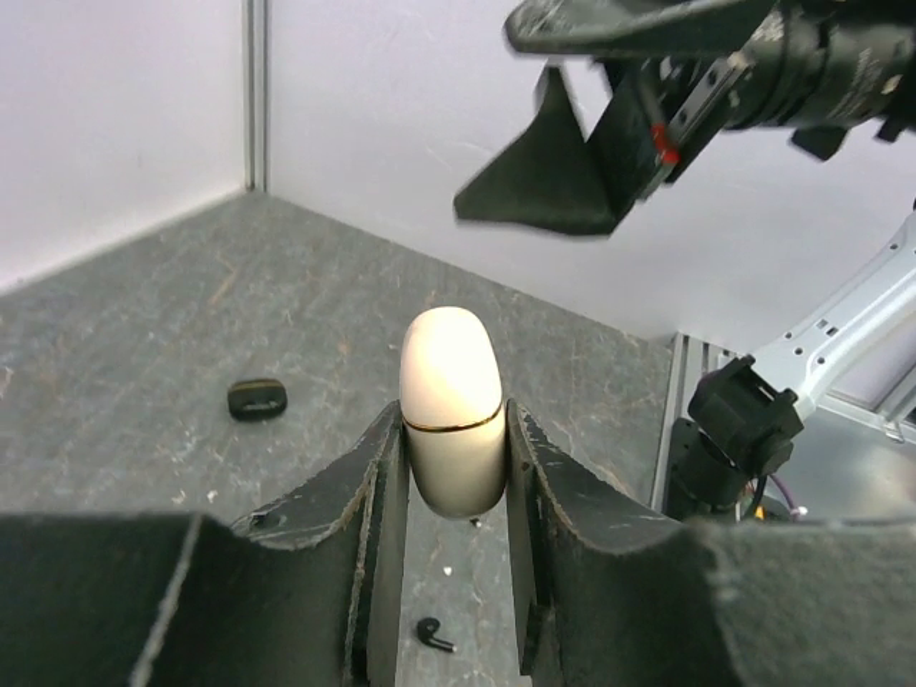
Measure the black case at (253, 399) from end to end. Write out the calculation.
Real size ≈ 5.2 cm
Opposite edges: (228, 404), (286, 395)
Apparent size = √((286 - 228)² + (404 - 395)²) = 59 px
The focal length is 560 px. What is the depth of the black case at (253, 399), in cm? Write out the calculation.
Distance from the camera = focal length × real size / apparent size = 560 × 5.2 / 59 = 49.4 cm
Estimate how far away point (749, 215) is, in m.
0.710
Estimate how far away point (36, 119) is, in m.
0.593
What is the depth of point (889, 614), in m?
0.031
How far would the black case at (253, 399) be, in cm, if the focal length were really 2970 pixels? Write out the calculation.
Distance from the camera = focal length × real size / apparent size = 2970 × 5.2 / 59 = 261.8 cm
